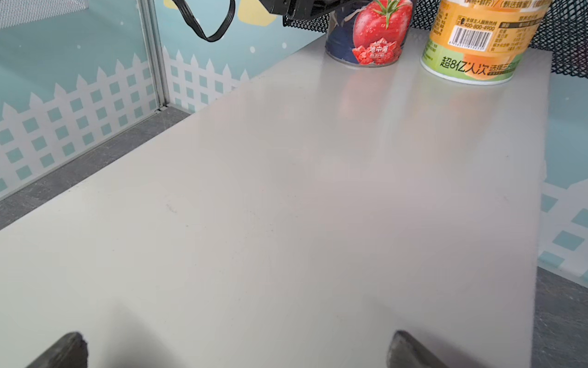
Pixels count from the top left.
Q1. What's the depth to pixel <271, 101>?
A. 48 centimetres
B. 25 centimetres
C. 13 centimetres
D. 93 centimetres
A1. B

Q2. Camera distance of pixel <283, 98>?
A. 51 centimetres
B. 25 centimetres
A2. B

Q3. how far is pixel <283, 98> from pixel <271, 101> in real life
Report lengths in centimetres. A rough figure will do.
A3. 1 centimetre

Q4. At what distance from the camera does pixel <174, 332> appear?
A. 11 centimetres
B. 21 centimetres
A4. A

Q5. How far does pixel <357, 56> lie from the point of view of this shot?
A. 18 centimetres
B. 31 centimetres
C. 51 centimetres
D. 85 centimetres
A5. B

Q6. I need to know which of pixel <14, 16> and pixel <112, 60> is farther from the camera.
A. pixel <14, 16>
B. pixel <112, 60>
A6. B

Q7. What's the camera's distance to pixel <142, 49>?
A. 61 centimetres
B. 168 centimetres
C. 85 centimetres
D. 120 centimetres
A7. C

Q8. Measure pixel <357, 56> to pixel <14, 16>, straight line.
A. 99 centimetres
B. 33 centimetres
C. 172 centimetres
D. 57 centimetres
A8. D

